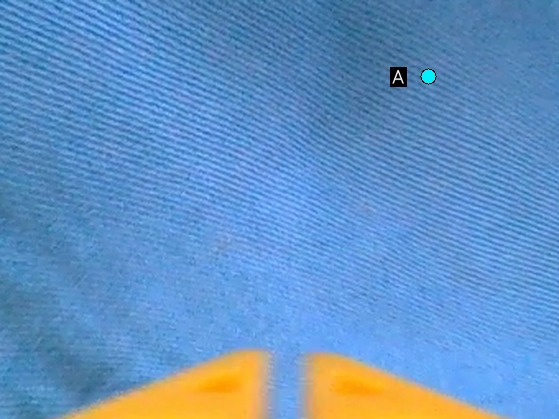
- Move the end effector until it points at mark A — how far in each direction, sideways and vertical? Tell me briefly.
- Approximately 0.031 metres right and 0.023 metres up.
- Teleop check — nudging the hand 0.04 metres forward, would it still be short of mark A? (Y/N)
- Y.
